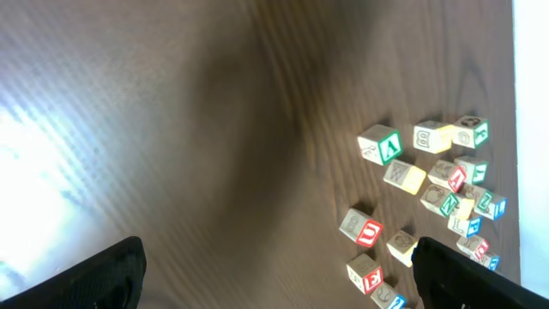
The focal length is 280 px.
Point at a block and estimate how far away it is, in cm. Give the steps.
Pixel: (380, 144)
Endpoints: (362, 156), (398, 132)
Size in the image = √((398 - 362)² + (156 - 132)²) = 43 px
True size ≈ 4.5 cm
Distance from the camera = focal length · true size / size in the image = 280 · 4.5 / 43 = 29.3 cm
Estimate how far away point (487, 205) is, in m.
0.42
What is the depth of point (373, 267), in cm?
34.6
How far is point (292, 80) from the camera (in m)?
0.26
